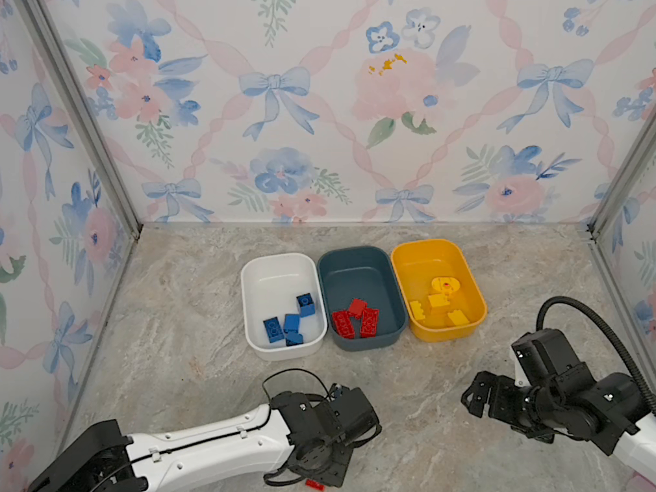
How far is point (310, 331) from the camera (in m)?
1.024
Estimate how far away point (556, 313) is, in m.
1.074
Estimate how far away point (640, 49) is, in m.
0.923
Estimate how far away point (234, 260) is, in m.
1.163
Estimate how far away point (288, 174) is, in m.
1.156
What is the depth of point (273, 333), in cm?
100.6
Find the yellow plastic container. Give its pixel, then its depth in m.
(442, 297), 1.052 m
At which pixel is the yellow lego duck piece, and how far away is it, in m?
(443, 288), 1.070 m
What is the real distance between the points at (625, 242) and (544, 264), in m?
0.218
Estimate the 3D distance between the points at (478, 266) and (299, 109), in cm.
54.3
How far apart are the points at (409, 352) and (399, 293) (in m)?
0.124
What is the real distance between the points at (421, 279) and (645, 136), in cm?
56.5
